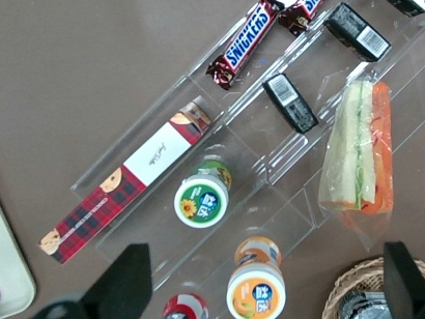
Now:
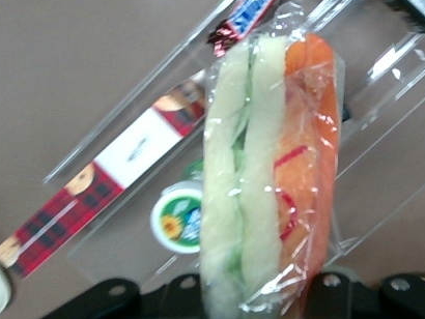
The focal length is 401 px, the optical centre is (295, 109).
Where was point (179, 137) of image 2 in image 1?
[189, 144]
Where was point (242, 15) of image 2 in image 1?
[233, 51]
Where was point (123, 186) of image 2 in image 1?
[145, 185]
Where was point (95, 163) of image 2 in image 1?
[124, 166]
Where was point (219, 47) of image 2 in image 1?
[216, 76]
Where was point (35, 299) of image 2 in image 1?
[57, 296]
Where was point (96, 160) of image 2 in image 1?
[125, 163]
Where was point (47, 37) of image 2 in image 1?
[74, 72]
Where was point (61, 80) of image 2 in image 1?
[85, 106]
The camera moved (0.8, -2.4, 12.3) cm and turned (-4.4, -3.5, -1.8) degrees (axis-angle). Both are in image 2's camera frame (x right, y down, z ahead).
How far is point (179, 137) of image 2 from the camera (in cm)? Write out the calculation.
Same point in image 1: (189, 144)
Lens distortion: small
With the camera's turn undone = (189, 144) rotated by (4.4, 3.5, 1.8) degrees = (215, 110)
Parallax in x = 215 − 179 = 36 px
Pixels from centre = 215 − 295 = -80 px
Depth = (focal length × move right − pixels from centre × move ahead) / parallax = (401 × 0.8 − (-80) × 12.3) / 36 = (320.8 − (-984)) / 36 = 1304.8 / 36 = 36.2 cm
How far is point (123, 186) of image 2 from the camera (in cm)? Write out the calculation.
Same point in image 1: (145, 185)
Lens distortion: small
With the camera's turn undone = (145, 185) rotated by (4.4, 3.5, 1.8) degrees = (172, 148)
Parallax in x = 172 − 123 = 49 px
Pixels from centre = 172 − 295 = -123 px
Depth = (focal length × move right − pixels from centre × move ahead) / parallax = (401 × 0.8 − (-123) × 12.3) / 49 = (320.8 − (-1512.9)) / 49 = 1833.7 / 49 = 37.4 cm
